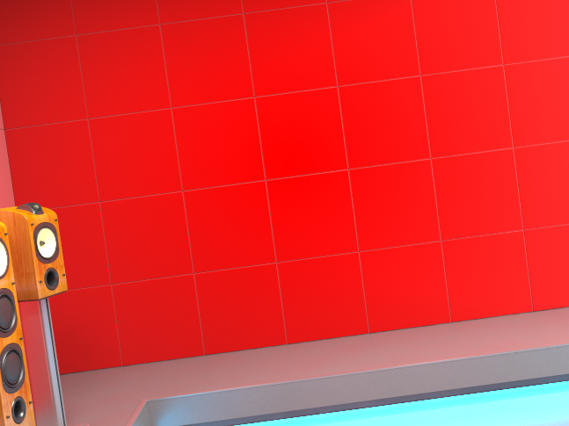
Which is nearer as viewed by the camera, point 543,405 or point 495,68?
point 543,405

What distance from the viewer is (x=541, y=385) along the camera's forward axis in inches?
162

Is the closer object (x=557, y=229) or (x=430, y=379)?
(x=430, y=379)

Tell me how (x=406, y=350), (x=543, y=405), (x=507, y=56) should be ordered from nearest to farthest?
(x=543, y=405) → (x=406, y=350) → (x=507, y=56)

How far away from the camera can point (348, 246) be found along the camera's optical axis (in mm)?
4687

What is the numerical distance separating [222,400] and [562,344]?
173 centimetres

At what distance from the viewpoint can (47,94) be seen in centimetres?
464

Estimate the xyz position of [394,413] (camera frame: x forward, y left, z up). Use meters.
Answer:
(3.99, -0.56, -1.02)

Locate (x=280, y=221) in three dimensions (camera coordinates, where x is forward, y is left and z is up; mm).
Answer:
(4680, 26, -52)

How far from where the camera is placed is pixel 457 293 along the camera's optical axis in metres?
4.70

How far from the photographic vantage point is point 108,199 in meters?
4.68

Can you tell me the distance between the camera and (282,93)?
15.2 ft

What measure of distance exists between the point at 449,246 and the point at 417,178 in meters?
0.45

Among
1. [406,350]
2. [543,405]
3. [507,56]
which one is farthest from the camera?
[507,56]

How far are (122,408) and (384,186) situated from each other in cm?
196

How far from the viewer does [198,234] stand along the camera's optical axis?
4.69m

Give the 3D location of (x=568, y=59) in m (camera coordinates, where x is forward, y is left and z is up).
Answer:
(4.61, -1.70, 0.92)

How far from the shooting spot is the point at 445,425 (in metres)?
3.72

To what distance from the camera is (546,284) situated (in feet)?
15.4

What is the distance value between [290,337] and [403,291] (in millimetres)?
734

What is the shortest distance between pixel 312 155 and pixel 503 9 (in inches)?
56.4

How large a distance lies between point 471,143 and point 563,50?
0.78 meters

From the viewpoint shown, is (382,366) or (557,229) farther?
(557,229)
